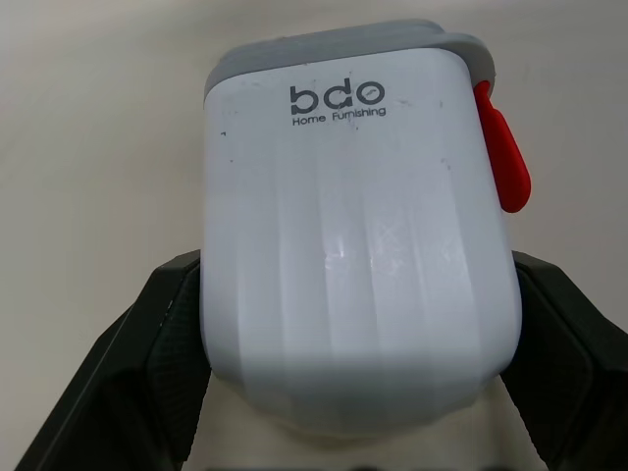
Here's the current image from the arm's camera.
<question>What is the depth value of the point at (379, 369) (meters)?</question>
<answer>0.061 meters</answer>
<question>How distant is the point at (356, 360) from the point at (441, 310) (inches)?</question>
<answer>0.6 inches</answer>
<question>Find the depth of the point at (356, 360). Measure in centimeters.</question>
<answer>6.1 centimeters</answer>
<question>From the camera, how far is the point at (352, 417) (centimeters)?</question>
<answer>6.5 centimeters</answer>
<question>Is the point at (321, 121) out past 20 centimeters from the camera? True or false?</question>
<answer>false</answer>
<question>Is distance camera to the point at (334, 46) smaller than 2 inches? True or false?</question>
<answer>false</answer>
